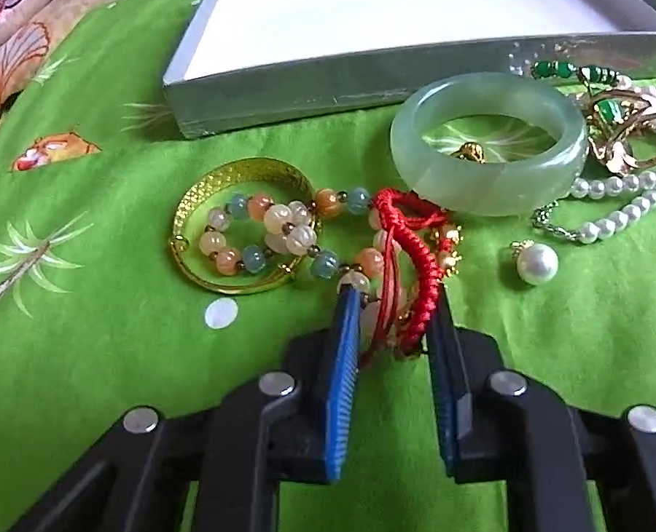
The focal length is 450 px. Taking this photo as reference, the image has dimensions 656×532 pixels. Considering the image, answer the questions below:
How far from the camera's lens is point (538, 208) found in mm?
153

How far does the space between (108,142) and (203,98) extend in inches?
2.93

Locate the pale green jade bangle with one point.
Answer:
(489, 146)

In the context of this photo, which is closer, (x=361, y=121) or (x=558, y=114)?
(x=558, y=114)

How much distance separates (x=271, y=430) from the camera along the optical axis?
7.8cm

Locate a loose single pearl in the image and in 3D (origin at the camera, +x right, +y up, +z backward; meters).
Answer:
(533, 263), at (0.065, -0.001, -0.132)

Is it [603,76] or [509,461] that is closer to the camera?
[509,461]

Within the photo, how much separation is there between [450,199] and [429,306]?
5.1 centimetres

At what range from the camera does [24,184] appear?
0.216 metres

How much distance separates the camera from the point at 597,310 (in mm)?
128

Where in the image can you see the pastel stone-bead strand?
(278,231)

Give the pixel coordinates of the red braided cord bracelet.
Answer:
[412,253]

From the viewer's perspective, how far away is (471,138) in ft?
0.599

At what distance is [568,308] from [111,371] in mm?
159

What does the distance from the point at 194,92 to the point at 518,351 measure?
0.556ft

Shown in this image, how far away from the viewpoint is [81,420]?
0.138 meters

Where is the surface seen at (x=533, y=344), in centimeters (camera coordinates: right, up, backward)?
(6.2, -2.6, -12.8)

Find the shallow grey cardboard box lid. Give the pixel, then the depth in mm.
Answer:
(429, 73), 185 mm

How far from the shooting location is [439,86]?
17.6cm

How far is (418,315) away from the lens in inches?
4.39

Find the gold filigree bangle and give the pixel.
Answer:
(239, 223)

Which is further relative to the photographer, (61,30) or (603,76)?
(61,30)

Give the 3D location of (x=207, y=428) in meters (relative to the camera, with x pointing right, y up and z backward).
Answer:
(-0.024, -0.031, -0.080)
